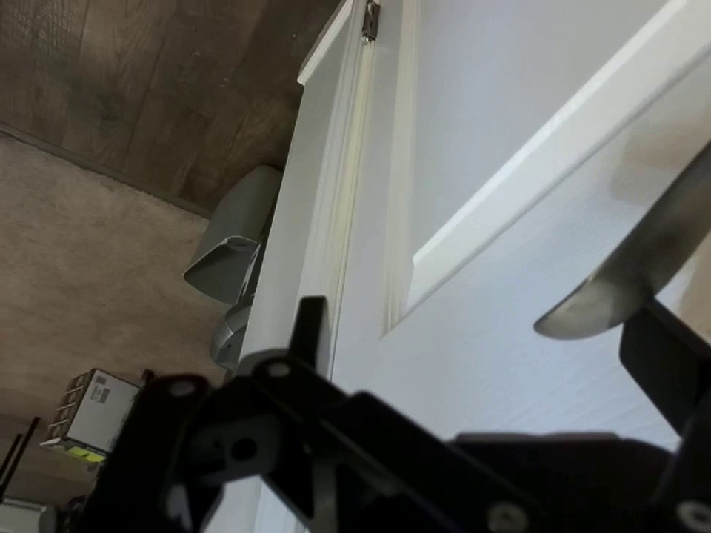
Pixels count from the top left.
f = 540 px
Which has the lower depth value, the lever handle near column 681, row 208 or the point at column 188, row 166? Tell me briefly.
The lever handle near column 681, row 208, I think.
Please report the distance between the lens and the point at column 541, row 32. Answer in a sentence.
The depth is 13 inches.
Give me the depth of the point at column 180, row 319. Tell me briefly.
81 inches or so.
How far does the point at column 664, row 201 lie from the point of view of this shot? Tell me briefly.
Around 5 inches.
